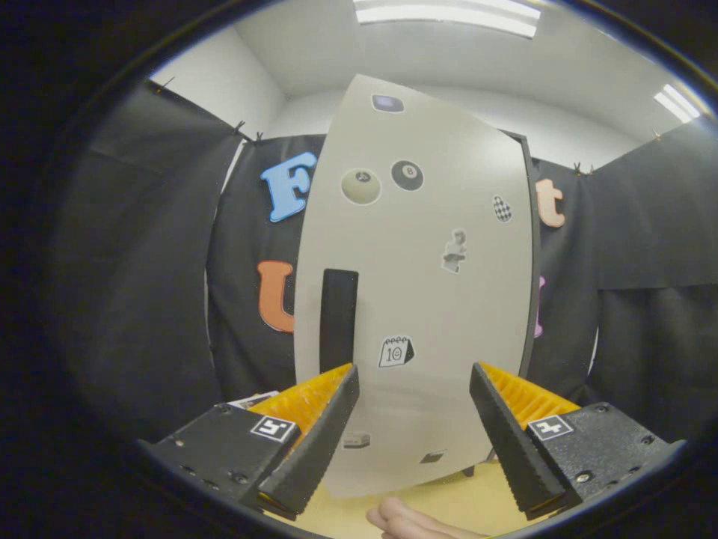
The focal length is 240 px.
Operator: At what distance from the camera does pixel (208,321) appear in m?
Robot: about 0.926m
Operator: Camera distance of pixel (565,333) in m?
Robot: about 0.722m
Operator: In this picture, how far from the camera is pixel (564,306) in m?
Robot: about 0.742m
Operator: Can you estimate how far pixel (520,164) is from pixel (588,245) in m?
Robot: about 0.853m
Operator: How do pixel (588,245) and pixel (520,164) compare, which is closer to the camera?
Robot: pixel (520,164)
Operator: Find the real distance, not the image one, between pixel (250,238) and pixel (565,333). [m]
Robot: about 1.447m
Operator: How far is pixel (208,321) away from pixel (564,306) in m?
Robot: about 1.596m
